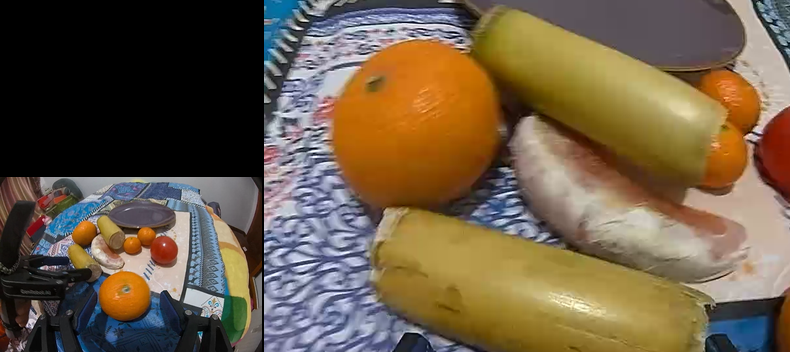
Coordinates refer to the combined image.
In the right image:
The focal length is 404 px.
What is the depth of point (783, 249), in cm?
16.8
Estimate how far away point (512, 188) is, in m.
0.16
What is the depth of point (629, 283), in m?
0.12
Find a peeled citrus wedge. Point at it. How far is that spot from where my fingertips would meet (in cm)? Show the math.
Where the fingertips would meet: pixel (565, 336), depth ≈ 13.1 cm
Peeled citrus wedge: pixel (617, 216), depth ≈ 13.7 cm
Forward = object depth - fingertip depth = 13.7 - 13.1 = 0.6 cm
Right of the fingertips ≈ 1.8 cm
Down from the fingertips ≈ -4.0 cm
Straight-line distance = √(forward² + right² + down²) = √(0.6² + 1.8² + (-4.0)²) = 4.4 cm
